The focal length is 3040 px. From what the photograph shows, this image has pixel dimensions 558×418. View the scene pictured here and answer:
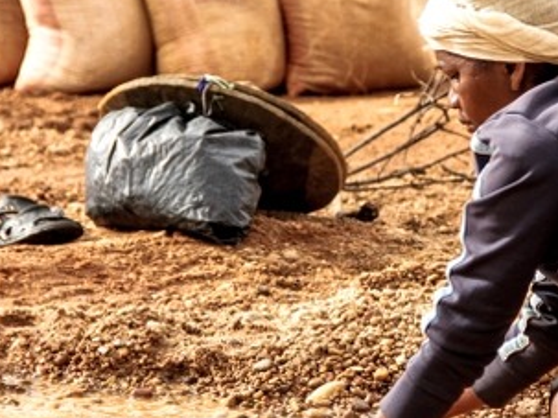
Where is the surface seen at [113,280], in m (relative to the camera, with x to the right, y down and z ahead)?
(-0.38, 0.17, 7.07)

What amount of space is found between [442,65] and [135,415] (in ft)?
5.41

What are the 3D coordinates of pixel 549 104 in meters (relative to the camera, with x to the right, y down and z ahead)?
(0.38, -0.15, 4.30)

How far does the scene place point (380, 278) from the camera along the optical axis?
705 cm

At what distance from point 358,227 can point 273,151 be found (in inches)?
20.0

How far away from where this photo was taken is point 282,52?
1123 centimetres

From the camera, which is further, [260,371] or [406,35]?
[406,35]

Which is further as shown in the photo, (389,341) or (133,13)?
(133,13)

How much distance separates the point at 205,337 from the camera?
6454 mm

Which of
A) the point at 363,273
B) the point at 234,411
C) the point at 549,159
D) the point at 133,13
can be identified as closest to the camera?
the point at 549,159

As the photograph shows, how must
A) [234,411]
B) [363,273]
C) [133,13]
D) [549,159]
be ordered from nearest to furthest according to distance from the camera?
[549,159] < [234,411] < [363,273] < [133,13]

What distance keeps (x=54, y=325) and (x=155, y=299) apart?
1.28 feet

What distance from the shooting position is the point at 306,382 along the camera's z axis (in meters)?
6.15

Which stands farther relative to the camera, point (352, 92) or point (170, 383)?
point (352, 92)

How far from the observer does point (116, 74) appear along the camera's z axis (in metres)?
10.9

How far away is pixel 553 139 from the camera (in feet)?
13.7

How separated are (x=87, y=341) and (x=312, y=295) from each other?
78cm

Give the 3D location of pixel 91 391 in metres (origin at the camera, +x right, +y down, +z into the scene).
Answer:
(-0.38, 0.37, 6.21)

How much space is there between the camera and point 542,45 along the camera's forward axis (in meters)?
4.36

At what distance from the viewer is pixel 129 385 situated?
6222 millimetres

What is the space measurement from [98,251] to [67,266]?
0.16 meters

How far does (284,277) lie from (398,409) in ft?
9.80

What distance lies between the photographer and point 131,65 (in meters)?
10.9
